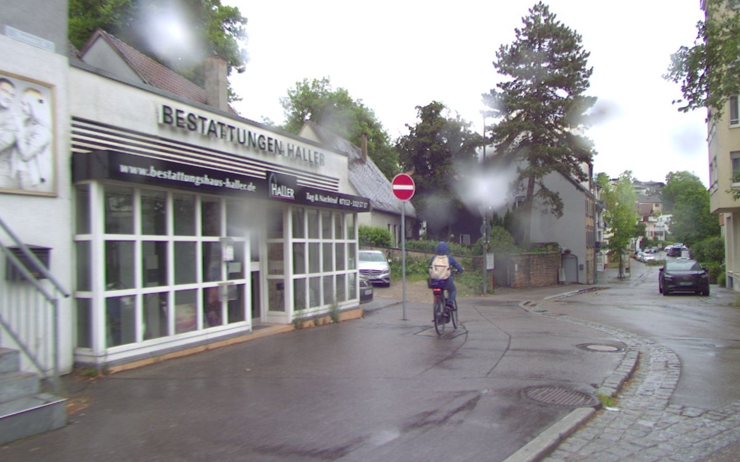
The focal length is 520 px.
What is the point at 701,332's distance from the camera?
9.77 meters

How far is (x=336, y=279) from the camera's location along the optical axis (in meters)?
11.1

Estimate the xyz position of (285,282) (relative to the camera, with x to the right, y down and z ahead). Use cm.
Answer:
(-155, 91, 958)

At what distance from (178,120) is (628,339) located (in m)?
7.91

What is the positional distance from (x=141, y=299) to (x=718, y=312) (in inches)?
550

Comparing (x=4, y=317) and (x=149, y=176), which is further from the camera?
(x=149, y=176)

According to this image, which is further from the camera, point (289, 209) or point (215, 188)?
point (289, 209)

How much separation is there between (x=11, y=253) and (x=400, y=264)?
21924 mm

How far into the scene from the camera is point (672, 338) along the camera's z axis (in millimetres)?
8986

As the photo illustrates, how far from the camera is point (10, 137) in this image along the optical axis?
18.7 feet

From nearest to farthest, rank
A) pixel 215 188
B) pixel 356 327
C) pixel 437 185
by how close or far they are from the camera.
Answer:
pixel 215 188, pixel 356 327, pixel 437 185

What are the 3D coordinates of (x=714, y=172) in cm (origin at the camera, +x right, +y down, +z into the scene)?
(1860, -305, 2764)

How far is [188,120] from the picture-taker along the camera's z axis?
26.3ft

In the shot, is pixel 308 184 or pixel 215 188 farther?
pixel 308 184

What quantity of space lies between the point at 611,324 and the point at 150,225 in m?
9.64

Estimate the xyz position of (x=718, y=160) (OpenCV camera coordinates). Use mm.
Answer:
(17536, -3413, 25718)

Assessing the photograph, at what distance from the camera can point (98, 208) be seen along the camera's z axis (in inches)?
244

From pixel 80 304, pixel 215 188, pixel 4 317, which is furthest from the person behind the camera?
pixel 215 188

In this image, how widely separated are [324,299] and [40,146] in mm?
6798

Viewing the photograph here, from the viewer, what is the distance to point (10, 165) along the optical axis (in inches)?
225

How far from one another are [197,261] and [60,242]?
1817 mm

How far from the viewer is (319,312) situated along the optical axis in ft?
34.2

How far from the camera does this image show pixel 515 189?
111 feet
